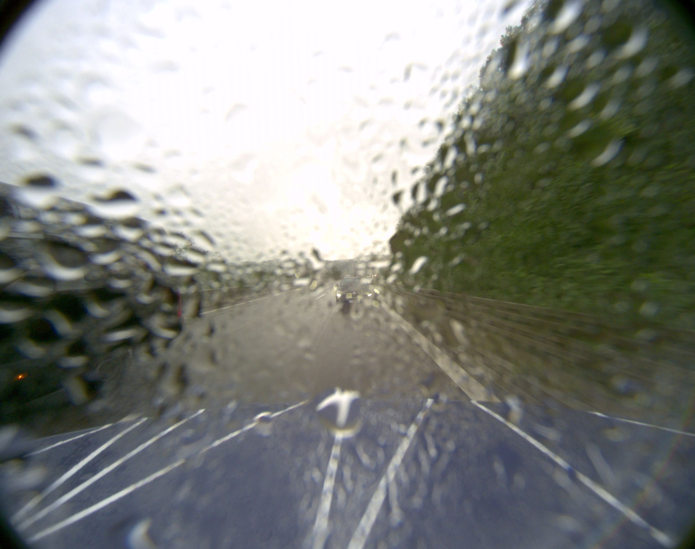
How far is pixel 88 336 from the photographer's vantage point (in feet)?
10.1

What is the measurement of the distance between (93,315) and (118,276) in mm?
685

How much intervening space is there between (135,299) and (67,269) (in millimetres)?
990

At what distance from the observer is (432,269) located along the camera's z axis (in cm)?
1563

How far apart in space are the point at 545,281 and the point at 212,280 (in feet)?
104

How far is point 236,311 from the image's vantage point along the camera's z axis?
11759 millimetres

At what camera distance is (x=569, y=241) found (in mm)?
6302

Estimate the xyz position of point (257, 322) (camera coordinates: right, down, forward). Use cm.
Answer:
(-344, 168, 919)

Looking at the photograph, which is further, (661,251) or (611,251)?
(611,251)

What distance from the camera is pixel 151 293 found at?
4116 millimetres

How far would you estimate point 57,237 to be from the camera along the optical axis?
2.86m

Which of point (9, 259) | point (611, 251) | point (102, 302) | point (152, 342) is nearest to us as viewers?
point (9, 259)

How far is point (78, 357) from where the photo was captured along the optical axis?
9.50 feet

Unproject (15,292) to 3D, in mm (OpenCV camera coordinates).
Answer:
(-3347, 152, 2452)

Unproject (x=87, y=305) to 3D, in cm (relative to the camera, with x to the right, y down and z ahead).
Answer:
(-331, 36, 309)

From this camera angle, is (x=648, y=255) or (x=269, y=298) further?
(x=269, y=298)

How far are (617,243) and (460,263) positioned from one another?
7272 millimetres

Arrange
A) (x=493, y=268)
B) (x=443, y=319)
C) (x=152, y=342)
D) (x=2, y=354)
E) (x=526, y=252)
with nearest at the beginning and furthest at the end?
(x=2, y=354), (x=152, y=342), (x=526, y=252), (x=443, y=319), (x=493, y=268)

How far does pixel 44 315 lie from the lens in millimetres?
2662

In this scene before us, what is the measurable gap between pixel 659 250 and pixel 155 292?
8.56 m

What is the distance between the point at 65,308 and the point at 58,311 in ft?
0.21

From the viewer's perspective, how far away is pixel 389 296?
53.9 feet

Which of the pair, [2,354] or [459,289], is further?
[459,289]
